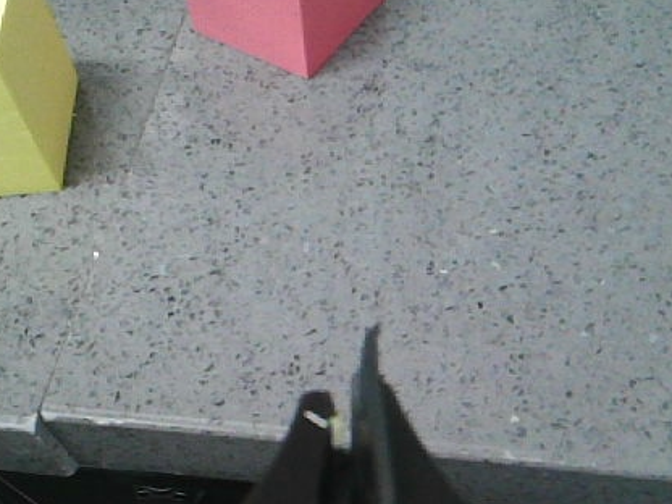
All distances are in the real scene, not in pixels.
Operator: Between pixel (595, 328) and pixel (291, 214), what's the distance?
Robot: ~4.2 inches
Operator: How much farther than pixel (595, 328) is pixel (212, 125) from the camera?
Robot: ~2.3 inches
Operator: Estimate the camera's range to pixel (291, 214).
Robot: ~10.8 inches
